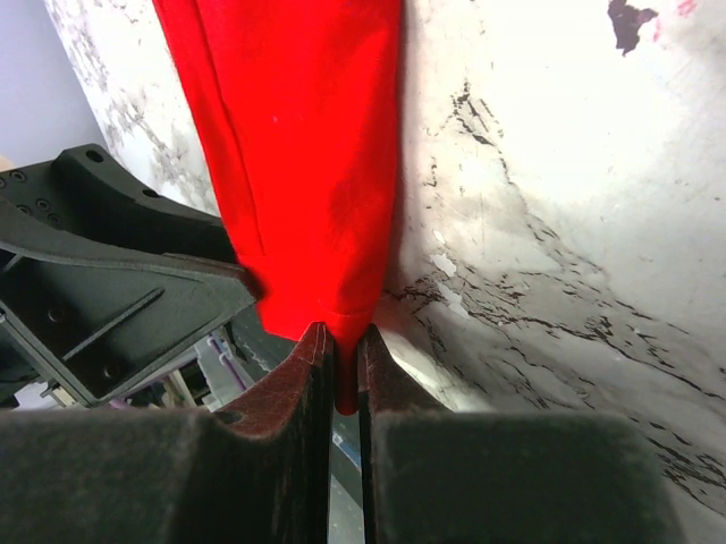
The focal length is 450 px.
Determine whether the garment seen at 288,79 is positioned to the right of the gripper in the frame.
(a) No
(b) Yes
a
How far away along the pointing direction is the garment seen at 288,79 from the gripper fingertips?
2.7 cm
